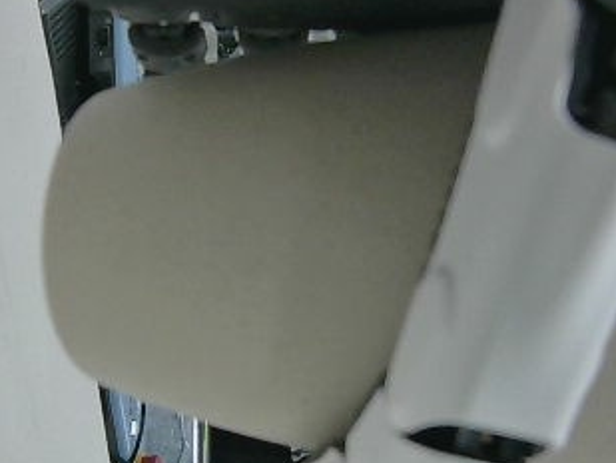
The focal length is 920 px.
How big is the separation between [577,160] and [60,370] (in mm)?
501

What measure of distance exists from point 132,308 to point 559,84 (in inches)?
2.74

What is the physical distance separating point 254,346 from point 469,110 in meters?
0.040

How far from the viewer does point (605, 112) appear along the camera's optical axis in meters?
0.080

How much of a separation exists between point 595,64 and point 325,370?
0.054 m

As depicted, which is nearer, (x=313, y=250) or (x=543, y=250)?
(x=543, y=250)

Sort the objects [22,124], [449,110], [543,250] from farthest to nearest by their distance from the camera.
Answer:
1. [22,124]
2. [449,110]
3. [543,250]

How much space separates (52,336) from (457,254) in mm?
474

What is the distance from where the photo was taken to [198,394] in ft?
0.423

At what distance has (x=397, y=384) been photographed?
0.101 m

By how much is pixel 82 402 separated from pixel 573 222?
54.1 cm

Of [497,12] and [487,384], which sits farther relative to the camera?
[497,12]

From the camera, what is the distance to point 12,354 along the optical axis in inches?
18.53

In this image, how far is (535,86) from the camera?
0.081 meters

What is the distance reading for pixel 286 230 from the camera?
0.118 metres

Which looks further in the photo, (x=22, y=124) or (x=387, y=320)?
(x=22, y=124)

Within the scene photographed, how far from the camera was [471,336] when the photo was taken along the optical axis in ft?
0.302

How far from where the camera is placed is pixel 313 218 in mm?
116

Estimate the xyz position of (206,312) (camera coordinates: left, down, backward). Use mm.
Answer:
(14, 11, -122)

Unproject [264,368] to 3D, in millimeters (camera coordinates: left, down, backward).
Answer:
(6, 18, -120)

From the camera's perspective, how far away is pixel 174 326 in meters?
0.125

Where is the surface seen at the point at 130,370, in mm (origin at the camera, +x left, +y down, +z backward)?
(26, 20, -133)

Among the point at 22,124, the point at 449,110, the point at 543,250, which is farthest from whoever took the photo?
the point at 22,124
